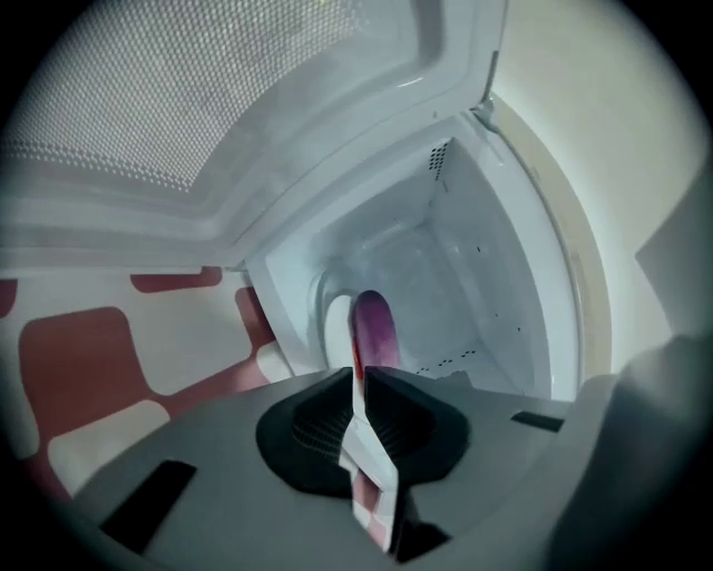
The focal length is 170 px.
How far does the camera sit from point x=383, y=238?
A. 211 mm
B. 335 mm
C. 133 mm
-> B.
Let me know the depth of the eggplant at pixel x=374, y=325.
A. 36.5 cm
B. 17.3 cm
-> B.
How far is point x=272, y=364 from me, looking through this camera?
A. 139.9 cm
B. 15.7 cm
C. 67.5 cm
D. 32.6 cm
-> B.
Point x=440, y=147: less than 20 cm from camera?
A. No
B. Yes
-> B.
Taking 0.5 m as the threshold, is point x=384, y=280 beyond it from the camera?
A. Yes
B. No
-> B.
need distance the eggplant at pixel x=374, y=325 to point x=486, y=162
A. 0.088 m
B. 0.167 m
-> B.
